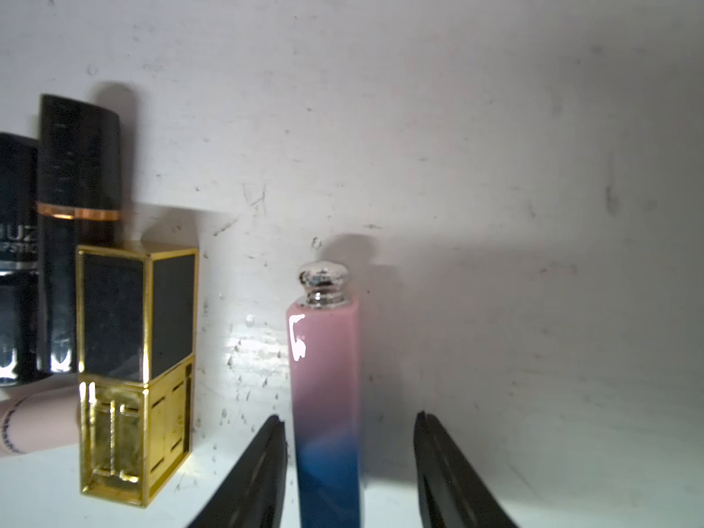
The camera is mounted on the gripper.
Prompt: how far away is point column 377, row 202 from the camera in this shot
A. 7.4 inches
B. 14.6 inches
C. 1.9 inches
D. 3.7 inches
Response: D

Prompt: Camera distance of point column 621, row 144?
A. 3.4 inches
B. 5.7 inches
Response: A

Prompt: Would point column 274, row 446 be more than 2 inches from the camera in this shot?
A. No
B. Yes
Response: B

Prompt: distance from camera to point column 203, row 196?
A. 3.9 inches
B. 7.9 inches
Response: A

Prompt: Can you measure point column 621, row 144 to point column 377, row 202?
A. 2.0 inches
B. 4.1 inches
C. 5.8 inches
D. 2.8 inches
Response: D

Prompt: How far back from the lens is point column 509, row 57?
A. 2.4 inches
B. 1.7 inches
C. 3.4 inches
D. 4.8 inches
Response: C

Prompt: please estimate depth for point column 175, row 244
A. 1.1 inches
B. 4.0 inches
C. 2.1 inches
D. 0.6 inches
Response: B

